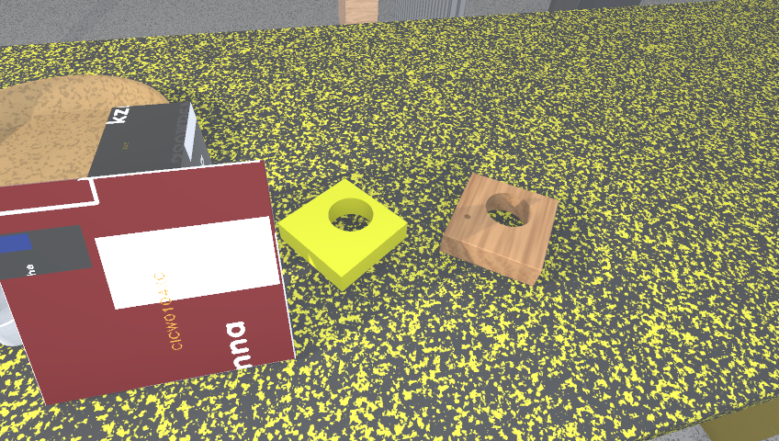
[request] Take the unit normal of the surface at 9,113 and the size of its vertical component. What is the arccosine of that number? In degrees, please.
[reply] 35 deg
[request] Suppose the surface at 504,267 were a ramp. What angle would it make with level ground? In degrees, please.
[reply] 90 deg
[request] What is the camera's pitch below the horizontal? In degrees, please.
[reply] 49 deg
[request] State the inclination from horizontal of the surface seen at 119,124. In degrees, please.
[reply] 0 deg
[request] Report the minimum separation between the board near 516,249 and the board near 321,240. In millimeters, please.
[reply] 26mm
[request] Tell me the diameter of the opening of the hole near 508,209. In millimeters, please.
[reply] 33mm
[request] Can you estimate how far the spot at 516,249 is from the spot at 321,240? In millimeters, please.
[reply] 128mm
